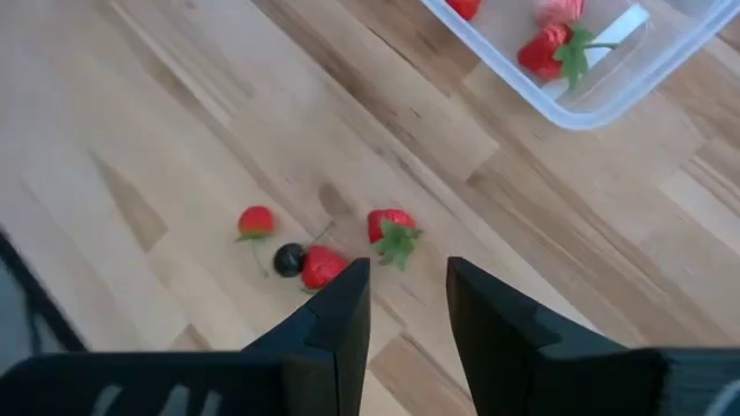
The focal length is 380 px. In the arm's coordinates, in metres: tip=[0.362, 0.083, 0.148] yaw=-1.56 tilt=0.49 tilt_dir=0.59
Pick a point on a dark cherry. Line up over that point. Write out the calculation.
Dark cherry: at (289, 259)
Going straight down, the gripper lands at: (456, 246)
Offset right in the image ~ -0.114 m
Offset up in the image ~ -0.009 m
Image right, in the arm's axes = (cos(yaw), sin(yaw)) = (cos(-1.56), sin(-1.56)) = (0.011, -1.000)
Image up, in the arm's axes = (-sin(yaw), cos(yaw)) = (1.000, 0.011)
Move = offset right * image right + offset up * image up = -0.114 * (0.011, -1.000) + (-0.009) * (1.000, 0.011) = (-0.010, 0.114) m
Target = tip + move = (0.362, 0.083) + (-0.010, 0.114) = (0.352, 0.197) m
Length of the move = sqrt((-0.010)**2 + 0.114**2) = 0.114 m
Already lined up (within 0.02 m)? 0.114 >= 0.02, so no
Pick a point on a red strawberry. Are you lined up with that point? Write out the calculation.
Red strawberry: at (325, 265)
Going straight down, the gripper lands at: (456, 246)
Offset right in the image ~ -0.085 m
Offset up in the image ~ -0.012 m
Image right, in the arm's axes = (cos(yaw), sin(yaw)) = (cos(-1.56), sin(-1.56)) = (0.011, -1.000)
Image up, in the arm's axes = (-sin(yaw), cos(yaw)) = (1.000, 0.011)
Move = offset right * image right + offset up * image up = -0.085 * (0.011, -1.000) + (-0.012) * (1.000, 0.011) = (-0.013, 0.085) m
Target = tip + move = (0.362, 0.083) + (-0.013, 0.085) = (0.349, 0.168) m
Length of the move = sqrt((-0.013)**2 + 0.085**2) = 0.086 m
Lined up (within 0.02 m)? 0.086 >= 0.02, so no
